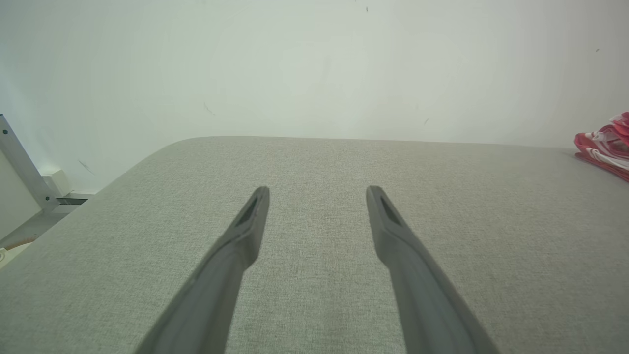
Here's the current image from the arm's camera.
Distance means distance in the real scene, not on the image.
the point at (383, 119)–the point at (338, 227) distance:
0.469 m
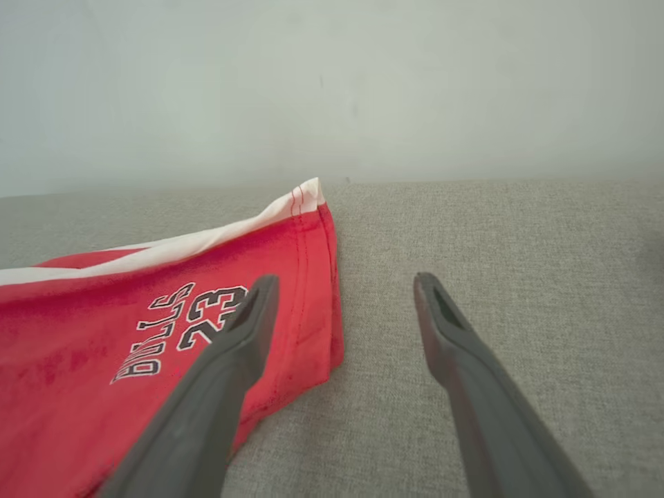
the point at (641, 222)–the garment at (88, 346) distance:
0.295 m
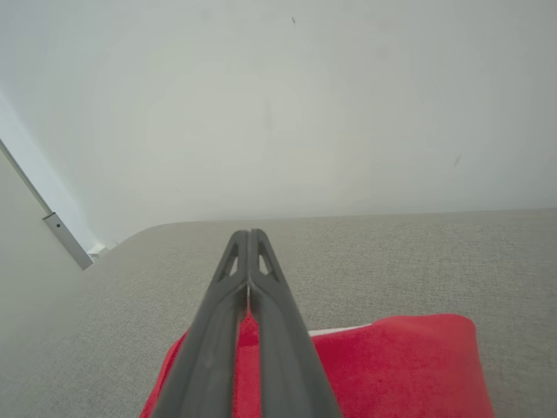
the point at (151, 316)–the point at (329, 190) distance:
0.365 m
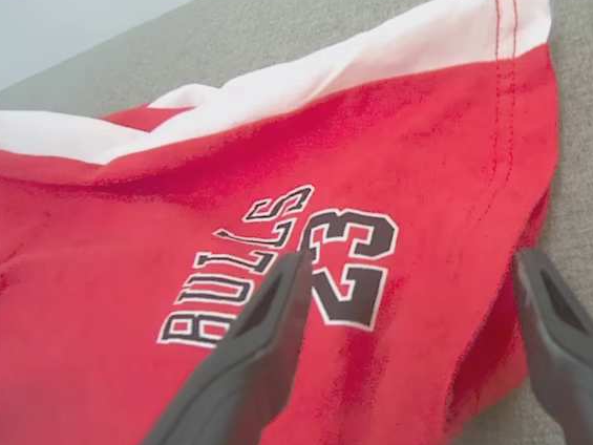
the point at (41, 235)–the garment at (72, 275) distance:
0.033 m
